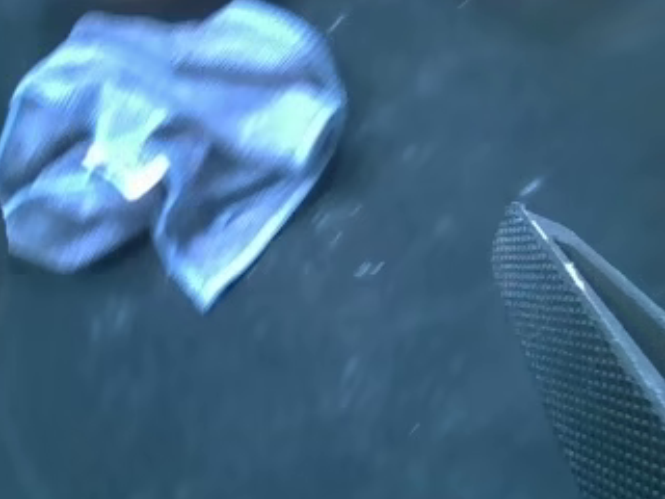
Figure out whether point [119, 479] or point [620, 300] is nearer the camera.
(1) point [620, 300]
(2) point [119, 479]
1
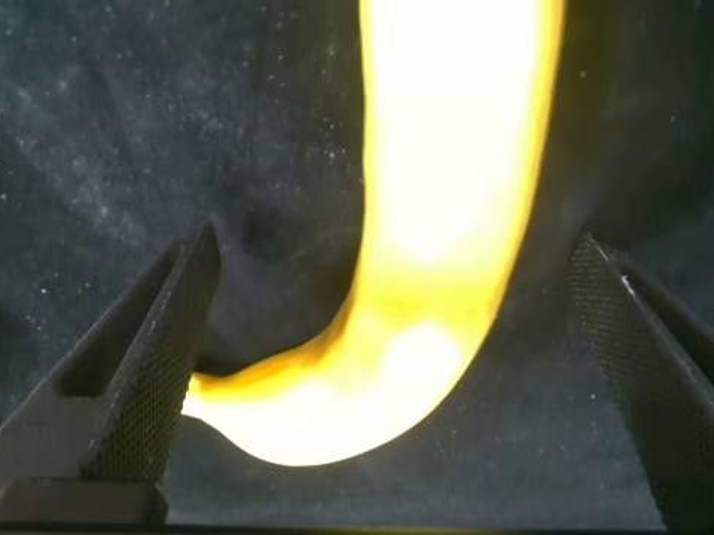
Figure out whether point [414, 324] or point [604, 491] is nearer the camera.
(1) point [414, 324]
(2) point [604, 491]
1
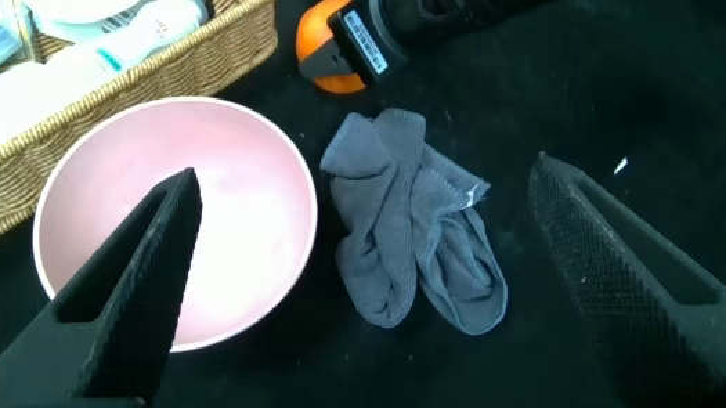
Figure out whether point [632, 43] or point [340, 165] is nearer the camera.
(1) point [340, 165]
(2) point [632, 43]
1
